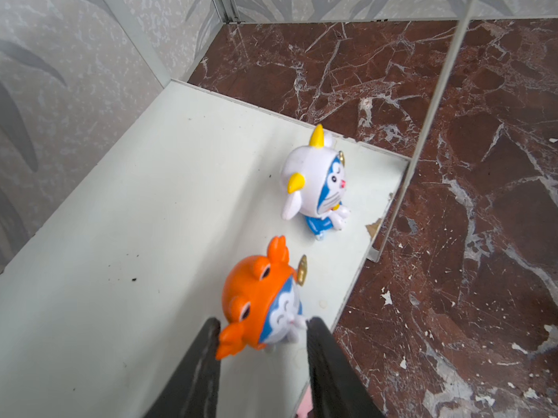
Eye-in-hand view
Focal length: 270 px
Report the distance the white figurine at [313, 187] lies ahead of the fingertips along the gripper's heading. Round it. 0.03 m or so.
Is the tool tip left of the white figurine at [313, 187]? Yes
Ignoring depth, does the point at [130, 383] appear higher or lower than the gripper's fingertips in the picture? In the picture, the point at [130, 383] appears lower than the gripper's fingertips.
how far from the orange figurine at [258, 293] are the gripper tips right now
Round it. Looks like 0.02 m.
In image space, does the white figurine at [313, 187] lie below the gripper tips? No.
